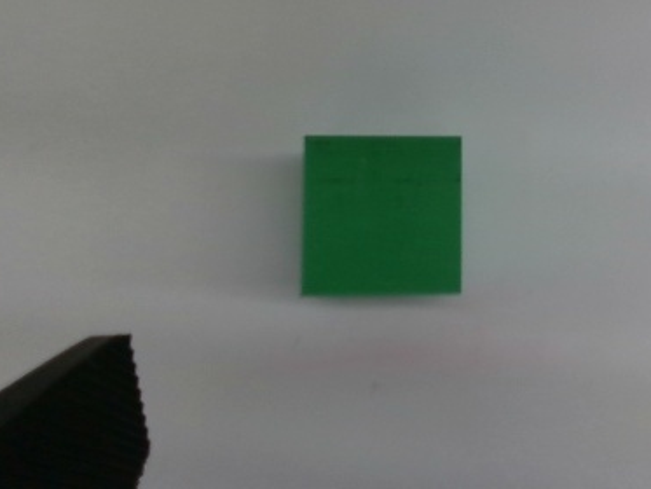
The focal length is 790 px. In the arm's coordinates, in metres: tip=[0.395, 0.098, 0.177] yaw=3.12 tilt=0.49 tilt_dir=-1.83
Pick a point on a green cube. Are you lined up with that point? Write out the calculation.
Green cube: at (381, 241)
Where the gripper would land: (401, 324)
Offset right in the image ≈ -0.009 m
Offset up in the image ≈ 0.028 m
Image right, in the arm's axes = (cos(yaw), sin(yaw)) = (cos(3.12), sin(3.12)) = (-1.000, 0.022)
Image up, in the arm's axes = (-sin(yaw), cos(yaw)) = (-0.022, -1.000)
Move = offset right × image right + offset up × image up = -0.009 × (-1.000, 0.022) + 0.028 × (-0.022, -1.000) = (0.008, -0.028) m
New position = tip + move = (0.395, 0.098) + (0.008, -0.028) = (0.403, 0.070) m
Length of the move = √(0.008² + (-0.028)²) = 0.029 m
Lined up (within 0.02 m)? 0.029 ≥ 0.02, so no
